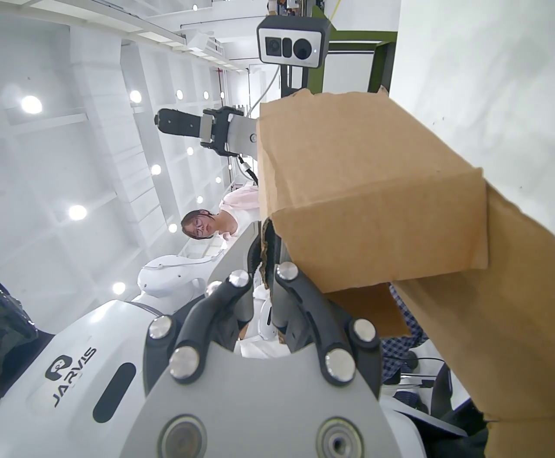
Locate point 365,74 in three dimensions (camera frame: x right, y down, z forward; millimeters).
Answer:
(574, -887, 1187)

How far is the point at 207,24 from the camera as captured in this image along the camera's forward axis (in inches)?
166.74

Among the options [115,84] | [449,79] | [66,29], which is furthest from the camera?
[115,84]

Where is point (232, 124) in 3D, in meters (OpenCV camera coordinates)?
(-0.041, -0.101, 0.214)

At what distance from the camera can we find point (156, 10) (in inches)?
150.82

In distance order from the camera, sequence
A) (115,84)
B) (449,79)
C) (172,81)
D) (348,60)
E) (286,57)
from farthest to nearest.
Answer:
(172,81), (115,84), (348,60), (449,79), (286,57)

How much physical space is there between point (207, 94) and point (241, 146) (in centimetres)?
728.5

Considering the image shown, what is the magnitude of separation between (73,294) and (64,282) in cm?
26.5

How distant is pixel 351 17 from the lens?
92.27 inches

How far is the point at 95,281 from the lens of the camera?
3.489 metres

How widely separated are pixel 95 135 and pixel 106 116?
15.16 inches

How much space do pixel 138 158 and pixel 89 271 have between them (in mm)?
2336

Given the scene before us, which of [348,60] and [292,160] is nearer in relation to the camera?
[292,160]

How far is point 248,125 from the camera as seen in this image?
21.2 cm

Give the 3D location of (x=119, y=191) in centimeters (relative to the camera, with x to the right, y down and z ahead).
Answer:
(-293.5, -58.5, 392.0)

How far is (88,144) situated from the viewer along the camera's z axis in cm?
352.4

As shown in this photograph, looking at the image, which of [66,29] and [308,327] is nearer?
[308,327]

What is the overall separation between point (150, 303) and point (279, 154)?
0.448 metres

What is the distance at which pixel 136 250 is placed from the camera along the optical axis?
4.130m

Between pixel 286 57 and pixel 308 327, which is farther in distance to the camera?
pixel 286 57

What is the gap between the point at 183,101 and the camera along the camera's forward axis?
525.3 centimetres

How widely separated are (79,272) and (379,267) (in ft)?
15.186

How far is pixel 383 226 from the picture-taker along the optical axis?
0.075m
